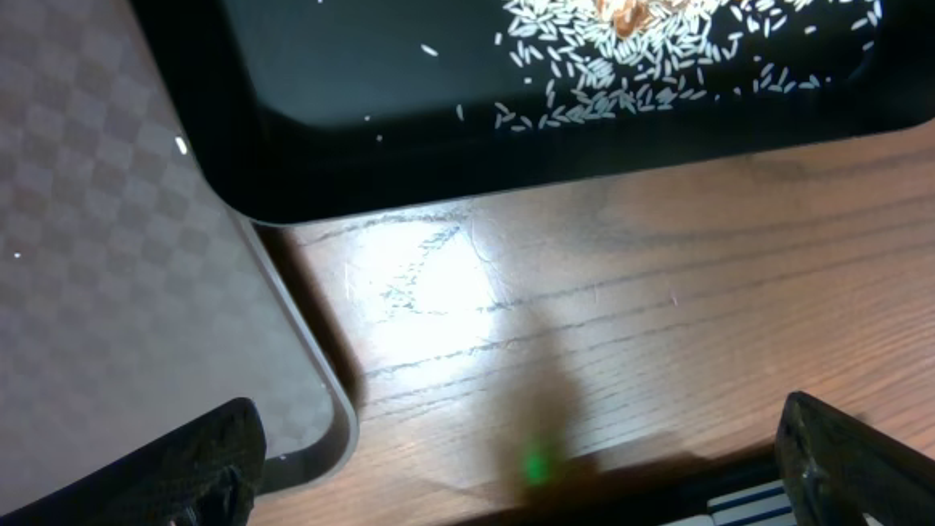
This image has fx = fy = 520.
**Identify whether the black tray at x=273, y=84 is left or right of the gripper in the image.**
Left.

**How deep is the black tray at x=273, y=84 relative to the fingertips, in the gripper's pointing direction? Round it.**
14cm.

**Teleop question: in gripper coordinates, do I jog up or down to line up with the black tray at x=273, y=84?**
Up.

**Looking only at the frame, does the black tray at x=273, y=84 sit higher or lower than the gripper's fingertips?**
Higher.

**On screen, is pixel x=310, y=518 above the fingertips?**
No.

